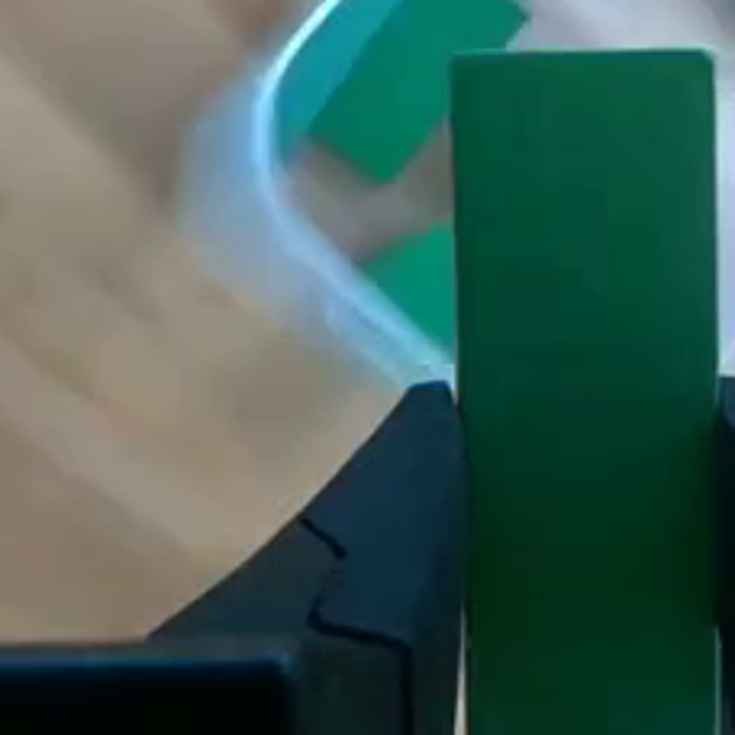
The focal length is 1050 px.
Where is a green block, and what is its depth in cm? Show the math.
Location: (588, 375)
Edge pixels: (467, 441), (709, 437)
Apparent span = √((709 − 467)² + (441 − 437)²) = 242 px
True span ≈ 2.2 cm
Distance = focal length × true span / apparent span = 1050 × 2.2 / 242 = 9.5 cm
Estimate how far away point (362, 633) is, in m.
0.060
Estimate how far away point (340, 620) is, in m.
0.061
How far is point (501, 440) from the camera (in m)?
0.093
